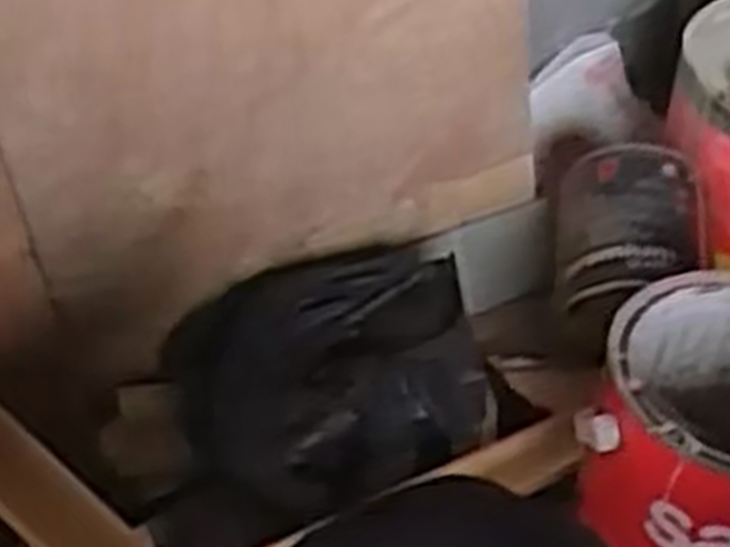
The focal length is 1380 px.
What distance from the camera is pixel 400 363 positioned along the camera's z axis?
873 mm

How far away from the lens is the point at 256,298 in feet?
3.040

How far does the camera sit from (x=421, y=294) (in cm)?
92.0

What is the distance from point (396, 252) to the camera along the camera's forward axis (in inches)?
38.15

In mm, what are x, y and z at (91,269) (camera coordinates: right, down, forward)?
(-171, -3, 883)

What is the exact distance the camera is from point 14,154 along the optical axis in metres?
0.824

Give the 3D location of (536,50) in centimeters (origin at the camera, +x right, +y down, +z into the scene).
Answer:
(13.8, -17.8, 109.4)

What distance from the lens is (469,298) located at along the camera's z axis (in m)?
1.021

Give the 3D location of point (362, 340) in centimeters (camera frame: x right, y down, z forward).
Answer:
(-0.1, 4.3, 90.6)

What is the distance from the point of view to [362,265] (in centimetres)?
93.8

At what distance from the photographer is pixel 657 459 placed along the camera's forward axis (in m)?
0.723

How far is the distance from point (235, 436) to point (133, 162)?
182mm

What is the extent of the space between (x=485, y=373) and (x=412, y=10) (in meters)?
0.239

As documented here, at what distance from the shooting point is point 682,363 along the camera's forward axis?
2.737 ft

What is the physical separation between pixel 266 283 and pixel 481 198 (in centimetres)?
17.5

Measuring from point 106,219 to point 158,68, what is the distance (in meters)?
0.111
